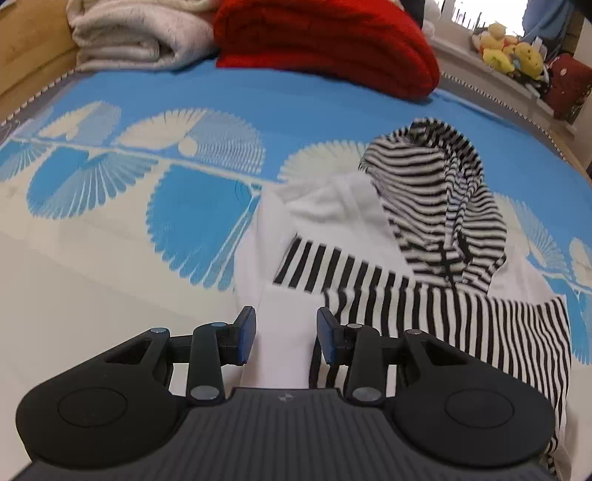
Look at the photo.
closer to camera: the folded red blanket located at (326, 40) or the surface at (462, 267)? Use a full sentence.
In the comparison between the folded red blanket located at (326, 40) and the surface at (462, 267), the closer to the camera is the surface at (462, 267).

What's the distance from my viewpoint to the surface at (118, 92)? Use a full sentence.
Seen from the camera, the surface at (118, 92) lies at a depth of 51.0 cm.

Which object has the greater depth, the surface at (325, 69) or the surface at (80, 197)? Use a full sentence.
Between the surface at (325, 69) and the surface at (80, 197), the object deeper in the scene is the surface at (325, 69).

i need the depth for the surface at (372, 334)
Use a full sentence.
Measured from the camera, the surface at (372, 334) is 9.4 cm away.

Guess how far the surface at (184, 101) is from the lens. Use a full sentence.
From where the picture was taken, the surface at (184, 101) is about 47.9 cm away.

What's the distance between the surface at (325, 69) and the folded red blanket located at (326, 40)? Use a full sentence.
The 3D distance between the surface at (325, 69) and the folded red blanket located at (326, 40) comes to 8.7 cm.

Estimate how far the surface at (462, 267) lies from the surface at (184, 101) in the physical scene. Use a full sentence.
The real-world distance between the surface at (184, 101) and the surface at (462, 267) is approximately 56.3 cm.

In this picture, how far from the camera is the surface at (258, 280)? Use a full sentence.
The depth of the surface at (258, 280) is 26.8 cm.

